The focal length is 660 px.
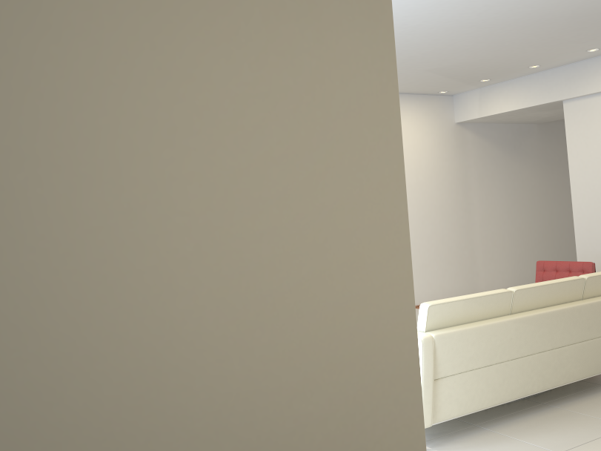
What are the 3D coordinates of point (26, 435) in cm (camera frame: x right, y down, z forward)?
(-62, 47, 154)

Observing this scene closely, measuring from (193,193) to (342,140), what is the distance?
0.51 m

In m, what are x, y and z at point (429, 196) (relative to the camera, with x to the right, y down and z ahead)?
(1.92, -0.44, 9.70)

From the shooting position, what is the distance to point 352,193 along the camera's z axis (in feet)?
6.55

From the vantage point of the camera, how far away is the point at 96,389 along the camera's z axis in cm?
162

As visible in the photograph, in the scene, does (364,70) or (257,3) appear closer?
(257,3)

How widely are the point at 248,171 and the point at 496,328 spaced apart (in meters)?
3.07

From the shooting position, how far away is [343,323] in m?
1.97

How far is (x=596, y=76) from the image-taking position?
7799 millimetres

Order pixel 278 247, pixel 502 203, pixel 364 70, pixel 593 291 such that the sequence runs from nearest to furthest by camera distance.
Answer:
pixel 278 247 < pixel 364 70 < pixel 593 291 < pixel 502 203

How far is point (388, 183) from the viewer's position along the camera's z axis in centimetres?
206

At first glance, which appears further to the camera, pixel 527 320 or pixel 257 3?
pixel 527 320

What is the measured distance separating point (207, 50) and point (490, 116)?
8417mm

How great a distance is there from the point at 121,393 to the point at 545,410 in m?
3.97

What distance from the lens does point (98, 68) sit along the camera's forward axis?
162 centimetres

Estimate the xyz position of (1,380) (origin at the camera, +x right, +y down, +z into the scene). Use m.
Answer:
(-0.67, 0.34, 1.52)

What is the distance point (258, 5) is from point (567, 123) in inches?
293

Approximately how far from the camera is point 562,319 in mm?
4731

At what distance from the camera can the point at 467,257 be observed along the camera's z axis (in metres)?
10.1

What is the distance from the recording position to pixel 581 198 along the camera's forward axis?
27.1 ft

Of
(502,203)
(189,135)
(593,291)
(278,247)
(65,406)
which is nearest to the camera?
(65,406)

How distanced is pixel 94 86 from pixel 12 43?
0.20 meters

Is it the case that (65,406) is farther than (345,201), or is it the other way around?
(345,201)
